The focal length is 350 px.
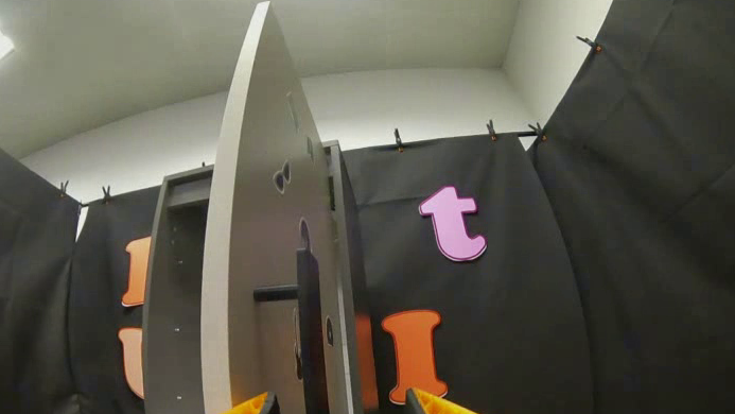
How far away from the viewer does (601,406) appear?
0.56 m

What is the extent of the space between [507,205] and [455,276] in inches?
11.18

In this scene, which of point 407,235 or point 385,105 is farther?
point 385,105

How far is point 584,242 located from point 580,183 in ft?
0.61

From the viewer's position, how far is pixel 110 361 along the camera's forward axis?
74.2 cm

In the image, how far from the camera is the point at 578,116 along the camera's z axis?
808mm

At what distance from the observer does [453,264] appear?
832 mm

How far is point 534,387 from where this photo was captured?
637 millimetres

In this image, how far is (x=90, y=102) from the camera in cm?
155.9

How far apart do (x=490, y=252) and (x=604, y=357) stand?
17.74 inches

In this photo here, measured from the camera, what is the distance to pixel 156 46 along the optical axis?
1.42m

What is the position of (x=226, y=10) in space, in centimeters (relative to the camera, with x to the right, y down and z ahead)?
(-68.1, -117.3, 136.7)

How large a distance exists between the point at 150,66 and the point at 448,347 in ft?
6.92

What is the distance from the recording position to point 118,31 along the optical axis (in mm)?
1225

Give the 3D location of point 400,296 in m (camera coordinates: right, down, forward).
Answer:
(0.083, 0.246, 0.801)

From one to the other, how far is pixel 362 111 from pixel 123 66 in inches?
56.67

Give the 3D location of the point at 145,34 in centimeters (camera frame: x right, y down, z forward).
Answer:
(-114.4, -110.2, 132.4)

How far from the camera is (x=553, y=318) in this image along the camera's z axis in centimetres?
72.0

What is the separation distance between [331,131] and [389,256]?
3.249 feet

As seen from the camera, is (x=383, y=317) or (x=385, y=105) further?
(x=385, y=105)

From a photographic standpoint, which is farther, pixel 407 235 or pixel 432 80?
pixel 432 80
